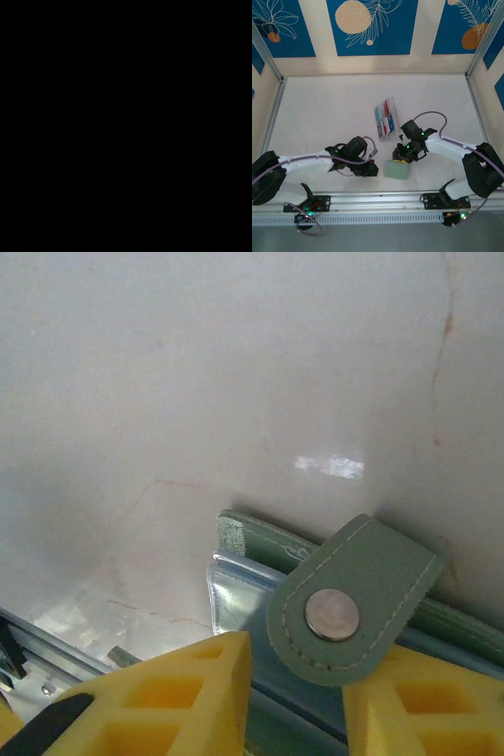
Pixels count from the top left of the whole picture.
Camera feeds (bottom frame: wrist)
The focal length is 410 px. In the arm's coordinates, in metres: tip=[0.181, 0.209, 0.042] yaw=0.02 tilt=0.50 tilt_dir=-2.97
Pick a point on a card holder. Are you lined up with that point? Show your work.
Card holder: at (263, 541)
Where the gripper would land: (349, 572)
Gap right in the picture ≈ -0.023 m
Gap up in the picture ≈ 0.010 m
Picture right, in the arm's axes = (cos(yaw), sin(yaw)) = (cos(0.02), sin(0.02)) = (1.000, 0.020)
Picture up, in the arm's axes = (-sin(yaw), cos(yaw)) = (-0.020, 1.000)
Move = gap right · picture right + gap up · picture up = -0.023 · (1.000, 0.020) + 0.010 · (-0.020, 1.000) = (-0.023, 0.010) m
Goal = tip + move = (0.181, 0.209) + (-0.023, 0.010) = (0.158, 0.219) m
Distance to move = √((-0.023)² + 0.010²) = 0.025 m
Lined up (within 0.02 m)? 0.025 ≥ 0.02, so no
